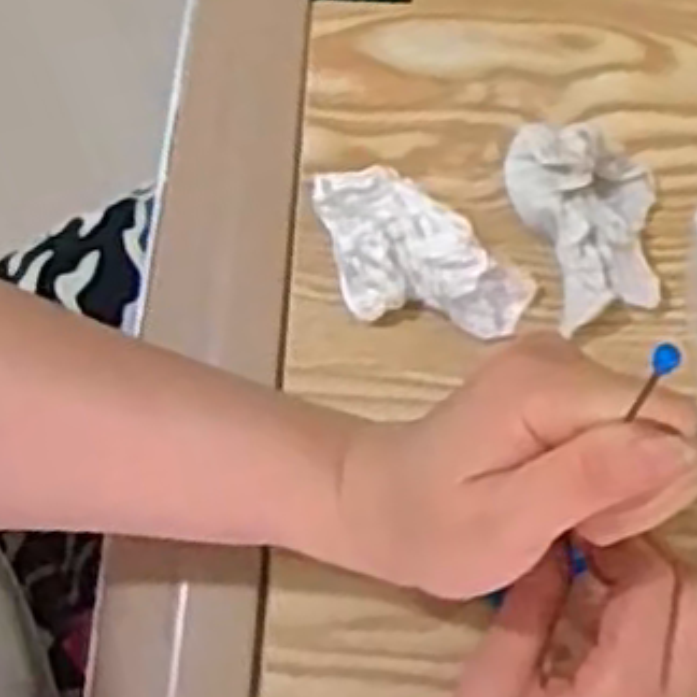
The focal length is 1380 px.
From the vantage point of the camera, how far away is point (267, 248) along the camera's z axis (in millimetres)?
572

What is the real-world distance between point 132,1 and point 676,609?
977 mm

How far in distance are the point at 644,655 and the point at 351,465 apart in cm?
10.4

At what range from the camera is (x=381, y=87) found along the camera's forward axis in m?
0.555

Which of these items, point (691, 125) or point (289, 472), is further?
point (691, 125)

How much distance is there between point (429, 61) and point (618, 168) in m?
0.090

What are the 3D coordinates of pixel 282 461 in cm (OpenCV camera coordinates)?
(-1.9, 3.3, 40.9)

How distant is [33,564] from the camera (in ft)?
2.240

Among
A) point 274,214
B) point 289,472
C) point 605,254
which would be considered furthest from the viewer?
point 274,214

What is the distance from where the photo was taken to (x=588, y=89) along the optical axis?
0.553 meters

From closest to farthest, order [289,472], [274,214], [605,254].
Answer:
1. [289,472]
2. [605,254]
3. [274,214]

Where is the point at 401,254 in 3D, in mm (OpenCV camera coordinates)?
(20, -35, 514)

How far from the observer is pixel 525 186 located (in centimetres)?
52.7

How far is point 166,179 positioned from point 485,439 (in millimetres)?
255

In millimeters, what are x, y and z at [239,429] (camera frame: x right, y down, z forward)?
(-32, 24, 414)

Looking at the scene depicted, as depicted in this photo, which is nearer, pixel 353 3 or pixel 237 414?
pixel 237 414

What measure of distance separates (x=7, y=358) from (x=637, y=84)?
279mm

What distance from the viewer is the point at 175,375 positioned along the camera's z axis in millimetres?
427

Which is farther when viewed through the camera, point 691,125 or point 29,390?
point 691,125

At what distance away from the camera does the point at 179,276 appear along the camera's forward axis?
576 millimetres

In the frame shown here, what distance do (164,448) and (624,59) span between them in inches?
10.38

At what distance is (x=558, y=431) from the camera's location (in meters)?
0.353

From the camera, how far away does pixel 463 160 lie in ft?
1.787
